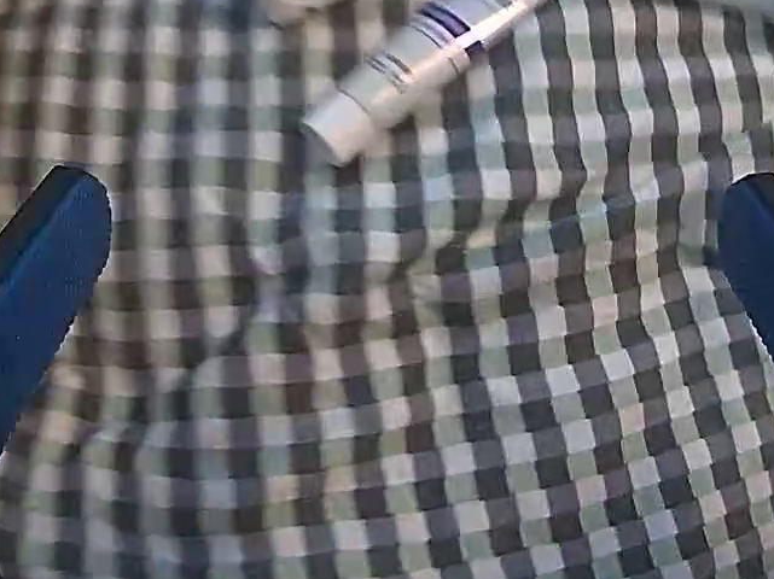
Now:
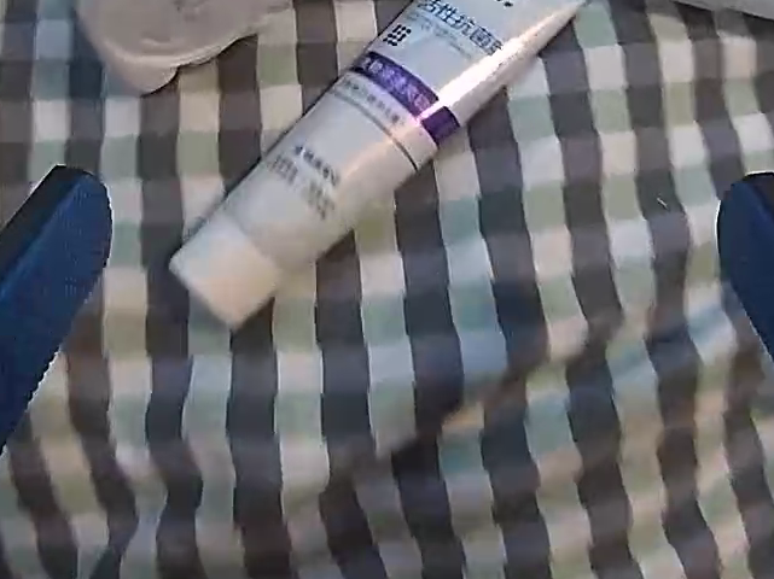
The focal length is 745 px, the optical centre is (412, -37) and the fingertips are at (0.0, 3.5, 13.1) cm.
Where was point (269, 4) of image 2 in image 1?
out of view
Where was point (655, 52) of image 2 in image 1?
[609, 14]
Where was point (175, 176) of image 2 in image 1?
[301, 76]
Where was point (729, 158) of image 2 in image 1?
[659, 84]
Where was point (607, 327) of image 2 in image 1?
[577, 182]
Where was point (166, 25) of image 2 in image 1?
out of view
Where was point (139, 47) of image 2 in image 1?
out of view
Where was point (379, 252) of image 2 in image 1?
[430, 126]
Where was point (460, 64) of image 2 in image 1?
[486, 13]
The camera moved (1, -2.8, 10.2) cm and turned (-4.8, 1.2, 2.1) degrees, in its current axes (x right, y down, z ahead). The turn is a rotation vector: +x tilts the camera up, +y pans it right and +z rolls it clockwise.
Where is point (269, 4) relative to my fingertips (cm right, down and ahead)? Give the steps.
Match in image 1: out of view, so can't triangulate
Estimated depth ~ 16.2 cm
Right of the camera = (x - centre x) * depth / focal length = (269 - 412) * 16.2 / 745 = -3.1 cm
Down from the camera = (y - centre y) * depth / focal length = (4 - (-37)) * 16.2 / 745 = 0.9 cm
Offset = (right, down, depth) - fingertips = (-3.1, 0.9, 16.2) - (0.0, 3.5, 13.1) = (-3.1, -2.6, 3.1) cm
Would closing now pinch that exact spot? no
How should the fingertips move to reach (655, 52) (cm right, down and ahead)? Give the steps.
Match in image 1: (609, 14)
Lens distortion: small
Corrected for the turn = (609, 14) rotated by (4.8, -1.2, -2.1) degrees = (593, -55)
Shift in y = -55 - 52 = -107 px
Pixels from centre = -55 - (-37) = -18 px
Depth = (focal length * move down - pixels from centre * move ahead) / shift = (745 * (-2.8) - (-18) * 10.2) / (-107) = (-2086 - (-183.6)) / (-107) = -1902.4 / (-107) = 17.8 cm
Right of the camera ~ 6.1 cm
Down from the camera ~ 2.2 cm
Offset = (right, down, depth) - fingertips = (6.1, 2.2, 17.8) - (0.0, 3.5, 13.1) = (6.1, -1.3, 4.7) cm
Would closing now pinch that exact spot? no
